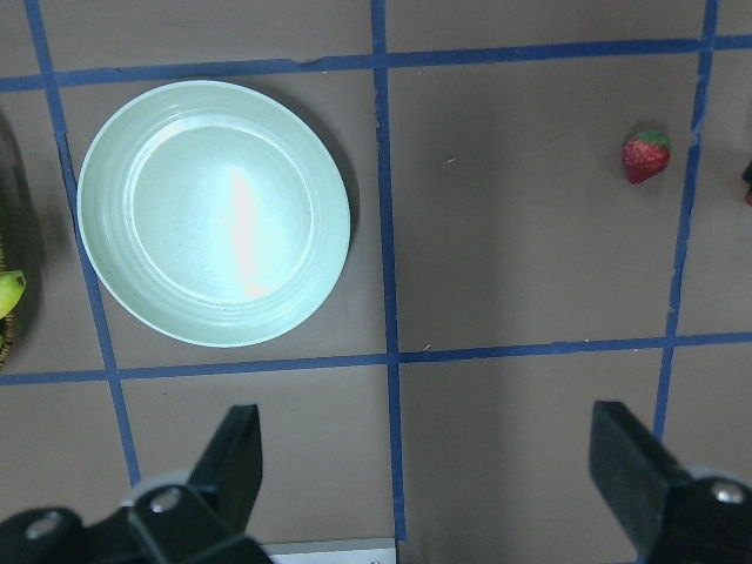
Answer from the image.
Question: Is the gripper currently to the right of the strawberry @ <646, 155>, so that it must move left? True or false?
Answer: false

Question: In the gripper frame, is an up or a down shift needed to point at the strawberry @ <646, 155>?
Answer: up

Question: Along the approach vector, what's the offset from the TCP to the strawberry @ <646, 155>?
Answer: approximately 0.260m

